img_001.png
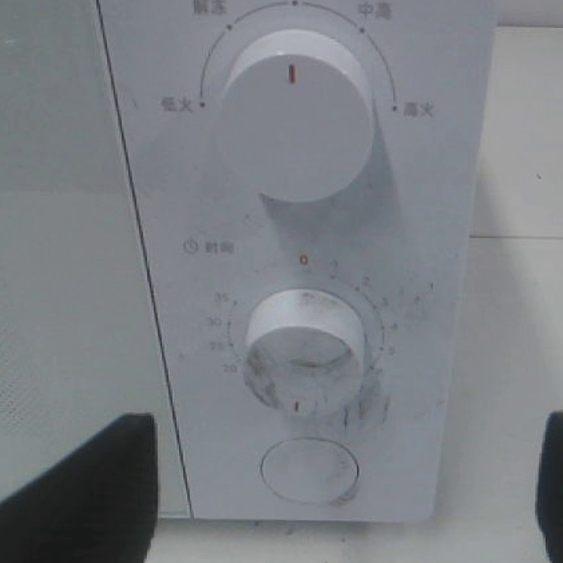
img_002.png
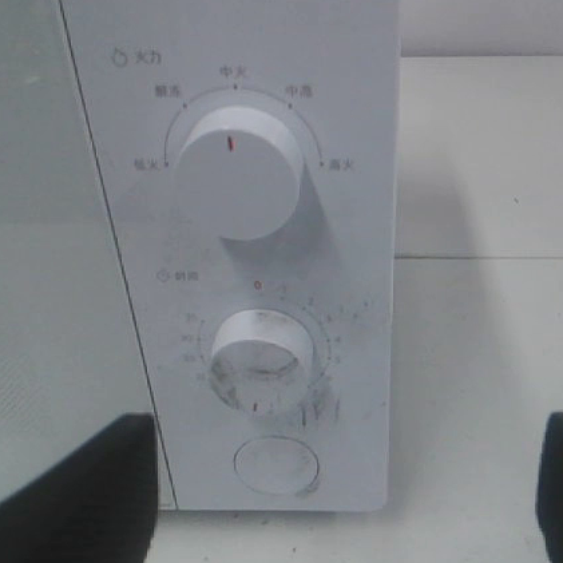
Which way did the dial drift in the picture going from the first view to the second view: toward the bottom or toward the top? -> Toward the bottom
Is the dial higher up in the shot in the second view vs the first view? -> No
